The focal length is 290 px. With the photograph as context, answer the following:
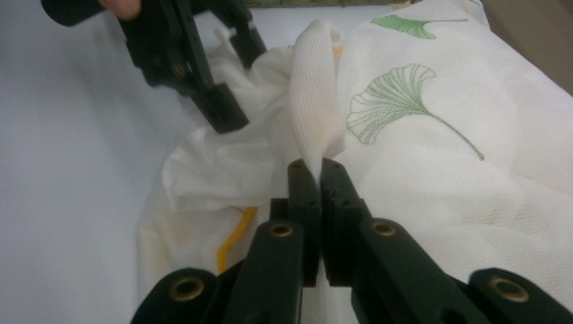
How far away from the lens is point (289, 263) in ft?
0.20

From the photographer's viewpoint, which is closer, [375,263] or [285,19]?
[375,263]

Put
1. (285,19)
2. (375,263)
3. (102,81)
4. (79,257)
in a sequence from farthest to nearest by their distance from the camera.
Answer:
(285,19), (102,81), (79,257), (375,263)

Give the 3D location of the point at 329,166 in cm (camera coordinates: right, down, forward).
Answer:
(1.6, 0.2, 10.8)

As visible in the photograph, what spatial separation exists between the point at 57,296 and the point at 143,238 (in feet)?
0.17

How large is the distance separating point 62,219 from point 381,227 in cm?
20.0

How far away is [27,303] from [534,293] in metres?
0.23

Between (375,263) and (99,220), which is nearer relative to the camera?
(375,263)

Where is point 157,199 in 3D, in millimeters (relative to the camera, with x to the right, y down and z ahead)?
(-91, 26, 206)

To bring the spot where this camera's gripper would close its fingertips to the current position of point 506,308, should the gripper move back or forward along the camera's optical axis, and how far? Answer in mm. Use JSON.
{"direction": "back", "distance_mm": 62}

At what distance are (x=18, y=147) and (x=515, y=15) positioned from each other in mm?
1812

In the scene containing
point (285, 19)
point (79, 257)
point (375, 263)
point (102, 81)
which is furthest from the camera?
point (285, 19)

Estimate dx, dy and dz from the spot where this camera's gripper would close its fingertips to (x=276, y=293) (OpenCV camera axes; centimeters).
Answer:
(-1.1, 1.7, -6.0)

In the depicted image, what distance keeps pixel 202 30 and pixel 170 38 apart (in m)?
0.14

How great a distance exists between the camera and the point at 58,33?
0.746ft

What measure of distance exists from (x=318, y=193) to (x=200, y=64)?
0.13 meters

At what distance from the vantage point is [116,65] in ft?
0.77

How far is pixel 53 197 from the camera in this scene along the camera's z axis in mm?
186

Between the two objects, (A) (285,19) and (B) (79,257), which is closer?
(B) (79,257)

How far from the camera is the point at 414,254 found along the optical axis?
6.1 cm

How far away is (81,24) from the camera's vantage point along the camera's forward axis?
9.35 inches

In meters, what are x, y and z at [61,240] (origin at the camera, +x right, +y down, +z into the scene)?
(-0.138, 0.049, 0.179)

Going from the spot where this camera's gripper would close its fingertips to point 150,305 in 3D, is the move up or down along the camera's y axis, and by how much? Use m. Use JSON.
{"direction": "down", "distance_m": 0.019}

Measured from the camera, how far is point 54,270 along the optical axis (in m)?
0.17

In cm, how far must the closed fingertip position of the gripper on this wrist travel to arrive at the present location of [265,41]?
24.1

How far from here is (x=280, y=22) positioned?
1.083ft

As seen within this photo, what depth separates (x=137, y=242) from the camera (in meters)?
0.19
